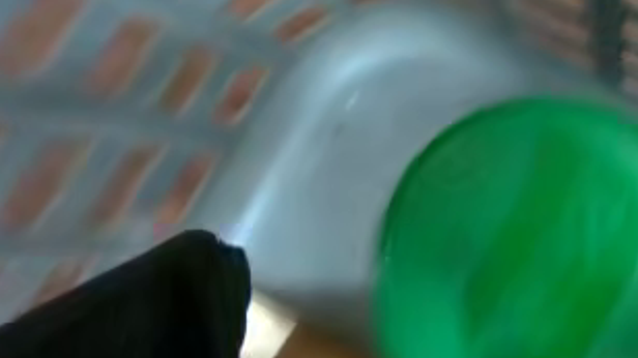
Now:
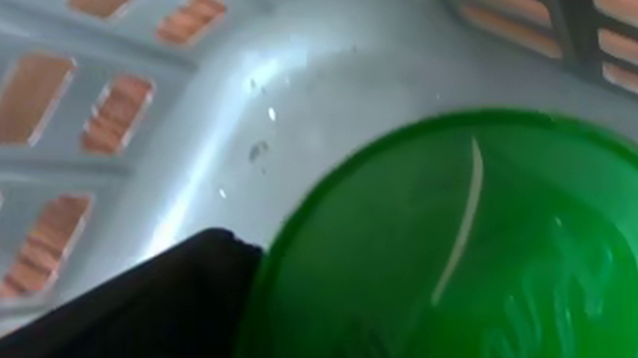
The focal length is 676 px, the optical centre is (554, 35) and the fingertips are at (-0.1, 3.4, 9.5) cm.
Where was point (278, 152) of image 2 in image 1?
[357, 131]
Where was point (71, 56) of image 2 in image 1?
[216, 45]
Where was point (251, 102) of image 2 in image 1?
[336, 90]
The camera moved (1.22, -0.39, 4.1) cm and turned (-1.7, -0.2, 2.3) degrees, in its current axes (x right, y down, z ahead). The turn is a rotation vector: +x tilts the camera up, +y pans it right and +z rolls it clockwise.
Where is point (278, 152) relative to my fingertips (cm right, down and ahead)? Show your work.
In image 1: (357, 131)
Lens distortion: small
With the camera's turn undone = (357, 131) rotated by (1.7, 0.2, -2.3) degrees = (364, 118)
Disparity in x = 364 − 278 = 86 px
Pixels from centre = 364 − 554 = -190 px
Depth = (focal length × move right − pixels from centre × move ahead) ÷ disparity = (676 × 1.22 − (-190) × 4.1) ÷ 86 = (824.72 − (-779)) ÷ 86 = 1603.72 ÷ 86 = 18.6 cm
Right of the camera = (x − centre x) × depth ÷ focal length = (278 − 554) × 18.6 ÷ 676 = -7.6 cm
Down from the camera = (y − centre y) × depth ÷ focal length = (152 − 35) × 18.6 ÷ 676 = 3.2 cm
Offset = (right, down, depth) − fingertips = (-7.6, 3.2, 18.6) − (-0.1, 3.4, 9.5) = (-7.5, -0.2, 9.1) cm
Between the fingers? no
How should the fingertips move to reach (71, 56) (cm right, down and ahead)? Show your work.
In image 1: (216, 45)
Lens distortion: small
With the camera's turn undone = (216, 45) rotated by (1.7, 0.2, -2.3) degrees = (219, 38)
Disparity in x = 219 − 71 = 148 px
Pixels from centre = 219 − 554 = -335 px
Depth = (focal length × move right − pixels from centre × move ahead) ÷ disparity = (676 × 1.22 − (-335) × 4.1) ÷ 148 = (824.72 − (-1373.5)) ÷ 148 = 2198.22 ÷ 148 = 14.9 cm
Right of the camera ≈ -10.8 cm
Down from the camera ≈ 0.5 cm
Offset = (right, down, depth) − fingertips = (-10.8, 0.5, 14.9) − (-0.1, 3.4, 9.5) = (-10.7, -2.9, 5.4) cm
Between the fingers? no
